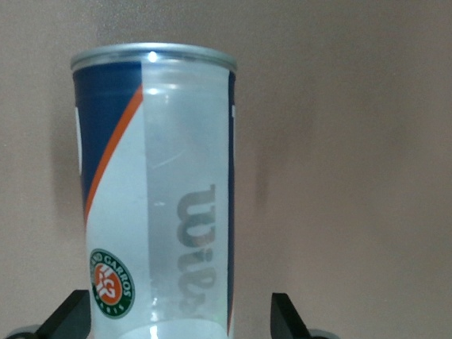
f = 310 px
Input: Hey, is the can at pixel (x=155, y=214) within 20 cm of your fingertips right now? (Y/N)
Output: Y
